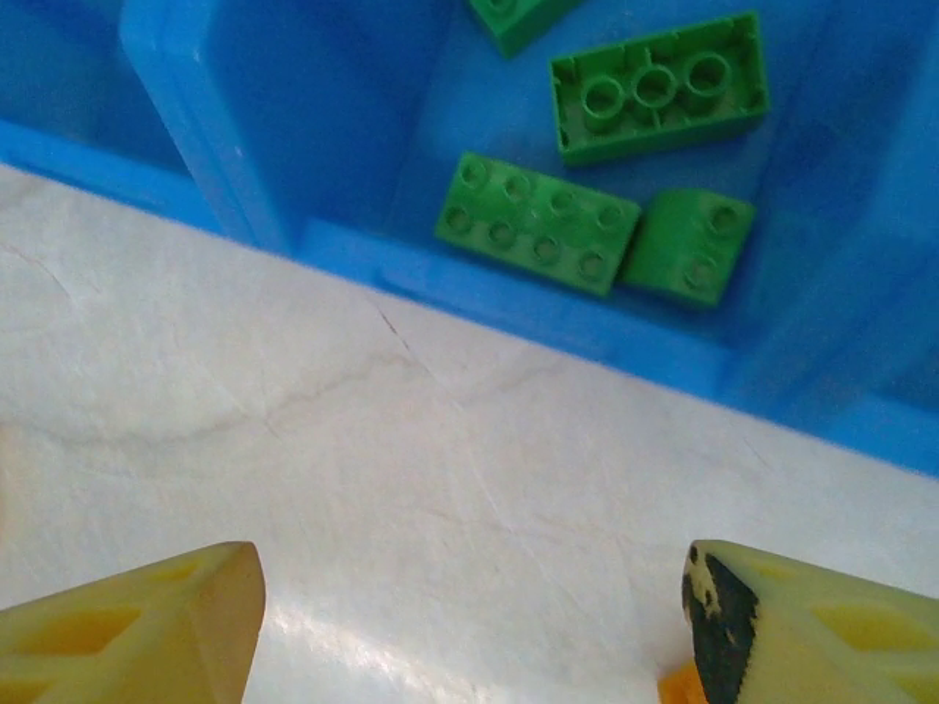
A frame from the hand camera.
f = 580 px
**Question:** Which of the two, the blue container at (298, 128) or the green lego at (685, 87), is closer to the gripper's fingertips right now?
**Answer:** The blue container

**Question:** Toward which side of the frame must the green brick at (693, 233) be moved to get to the blue container at (298, 128)? Say left or right.
**Answer:** Left

**Question:** On the screen, which way vertically is the green brick at (693, 233) from the green lego at (685, 87)? Up or down?
**Answer:** Down

**Question:** Will moving the gripper forward by 6 in undershoot the green brick at (693, 233) at the fingertips?
**Answer:** Nope

